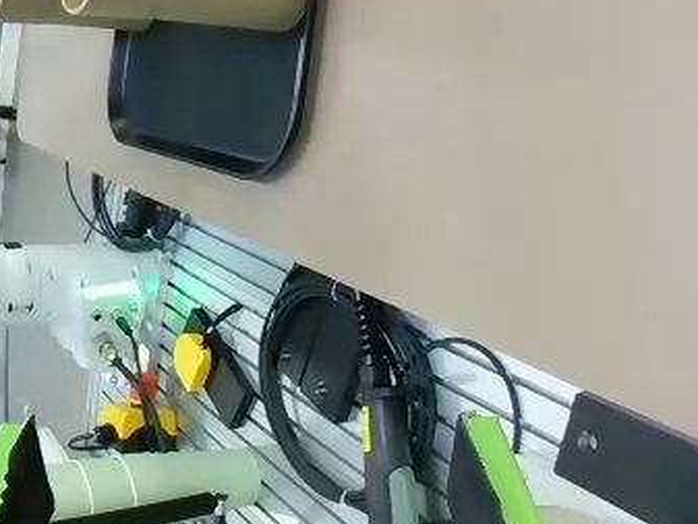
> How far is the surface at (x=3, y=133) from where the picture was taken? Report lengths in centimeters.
About 400.1 cm
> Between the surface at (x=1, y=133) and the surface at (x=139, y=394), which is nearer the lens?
The surface at (x=139, y=394)
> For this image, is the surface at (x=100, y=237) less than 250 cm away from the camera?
Yes
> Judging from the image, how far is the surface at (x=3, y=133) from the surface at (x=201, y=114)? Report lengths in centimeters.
About 392.4 cm
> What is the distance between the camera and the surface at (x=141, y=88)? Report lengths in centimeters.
About 70.6 cm
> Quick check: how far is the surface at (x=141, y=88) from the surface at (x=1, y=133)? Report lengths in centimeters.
About 380.4 cm
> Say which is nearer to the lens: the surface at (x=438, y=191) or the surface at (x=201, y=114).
The surface at (x=438, y=191)
